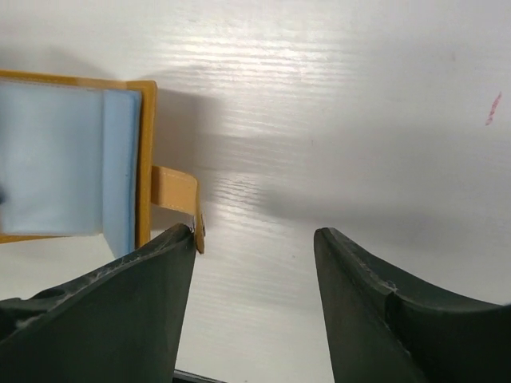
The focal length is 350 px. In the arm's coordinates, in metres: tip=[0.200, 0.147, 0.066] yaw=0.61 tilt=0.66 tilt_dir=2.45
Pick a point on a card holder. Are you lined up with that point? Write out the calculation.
Card holder: pixel (53, 131)
Spot straight below the gripper: (277, 194)
Offset right in the image: about -0.118 m
Offset up in the image: about 0.039 m
Image right, in the arm's axes = (cos(yaw), sin(yaw)) = (cos(0.61), sin(0.61)) = (0.820, 0.573)
Image up, in the arm's axes = (-sin(yaw), cos(yaw)) = (-0.573, 0.820)
Move = offset right * image right + offset up * image up = -0.118 * (0.820, 0.573) + 0.039 * (-0.573, 0.820) = (-0.119, -0.036) m
New position = tip + move = (0.200, 0.147) + (-0.119, -0.036) = (0.081, 0.111) m
Length of the move = sqrt((-0.119)^2 + (-0.036)^2) = 0.124 m
Lined up (within 0.02 m)? 0.124 >= 0.02, so no
